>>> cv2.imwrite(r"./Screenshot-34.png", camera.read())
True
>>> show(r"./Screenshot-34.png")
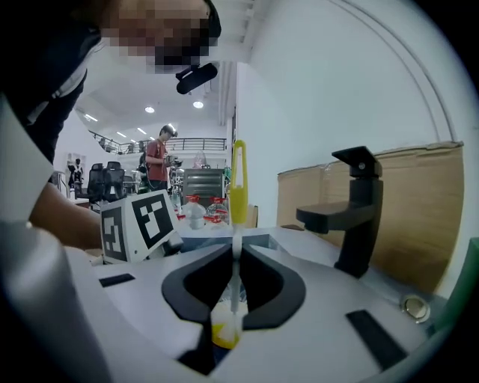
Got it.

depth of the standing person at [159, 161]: 48.9 inches.
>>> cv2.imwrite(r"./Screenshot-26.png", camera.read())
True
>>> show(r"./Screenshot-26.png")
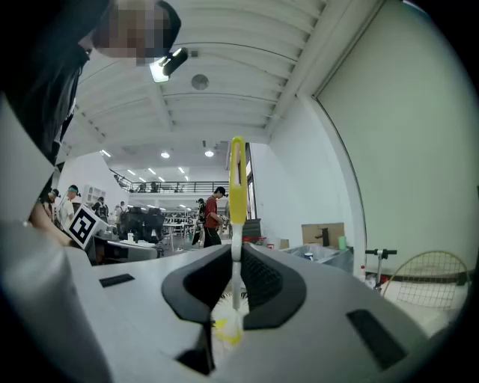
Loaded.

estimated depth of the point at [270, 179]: 90.3 inches.
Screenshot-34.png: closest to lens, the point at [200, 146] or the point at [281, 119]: The point at [281, 119].
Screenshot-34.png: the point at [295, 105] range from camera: 15.9 inches.
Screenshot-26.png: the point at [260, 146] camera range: 109.7 inches.
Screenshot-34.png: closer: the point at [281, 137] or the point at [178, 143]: The point at [281, 137].
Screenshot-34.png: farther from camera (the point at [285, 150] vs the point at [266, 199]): The point at [266, 199].
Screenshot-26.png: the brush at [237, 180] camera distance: 4.0 inches.
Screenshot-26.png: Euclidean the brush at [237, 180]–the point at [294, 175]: 65.4 inches.
